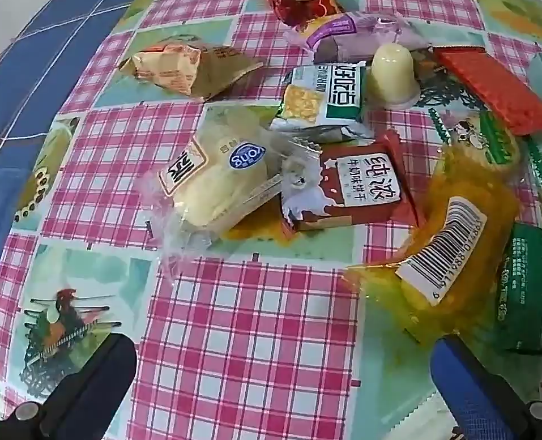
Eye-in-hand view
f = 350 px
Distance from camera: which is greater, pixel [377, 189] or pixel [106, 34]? pixel [106, 34]
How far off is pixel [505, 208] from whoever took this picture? roughly 15.0 centimeters
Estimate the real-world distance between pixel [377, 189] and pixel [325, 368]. roughly 9.9 centimeters
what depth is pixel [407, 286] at roughly 14.6 centimeters
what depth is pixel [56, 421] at roughly 5.8 centimeters
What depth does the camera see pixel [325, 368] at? roughly 16.7 centimeters
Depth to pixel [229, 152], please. roughly 17.1 centimeters
